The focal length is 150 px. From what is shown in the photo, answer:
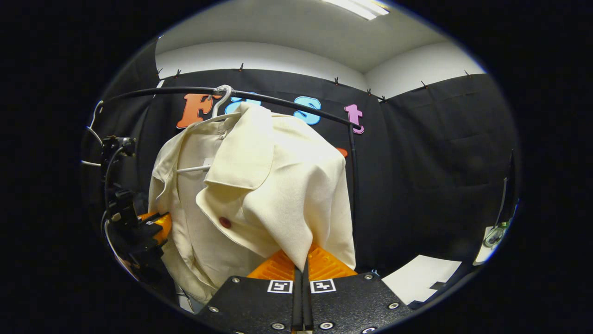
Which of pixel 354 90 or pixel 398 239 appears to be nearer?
pixel 398 239

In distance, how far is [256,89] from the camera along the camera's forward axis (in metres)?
0.82

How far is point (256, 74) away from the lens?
86.0 cm

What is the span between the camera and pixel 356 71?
86.08 inches

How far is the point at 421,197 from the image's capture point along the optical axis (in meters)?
0.79

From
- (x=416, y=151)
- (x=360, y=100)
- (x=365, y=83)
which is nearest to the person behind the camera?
(x=416, y=151)

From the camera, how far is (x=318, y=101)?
91.7 centimetres

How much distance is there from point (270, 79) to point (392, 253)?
6.090 ft

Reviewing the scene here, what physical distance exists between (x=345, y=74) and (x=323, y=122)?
2164mm

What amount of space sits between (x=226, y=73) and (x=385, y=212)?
174.5 centimetres

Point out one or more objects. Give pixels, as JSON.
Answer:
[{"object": "shirt", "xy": [278, 185]}, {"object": "hanger hook", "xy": [215, 109]}]

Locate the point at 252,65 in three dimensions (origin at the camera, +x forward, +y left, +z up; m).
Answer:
(1.624, 0.685, 1.806)

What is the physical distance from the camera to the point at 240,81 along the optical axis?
2.666ft

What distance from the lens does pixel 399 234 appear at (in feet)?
2.88

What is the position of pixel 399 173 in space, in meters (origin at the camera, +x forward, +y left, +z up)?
(0.994, -0.818, -0.024)

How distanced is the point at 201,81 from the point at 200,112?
1.276 ft

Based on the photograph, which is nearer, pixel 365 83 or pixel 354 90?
pixel 354 90

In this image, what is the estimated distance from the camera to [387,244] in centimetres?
94.0
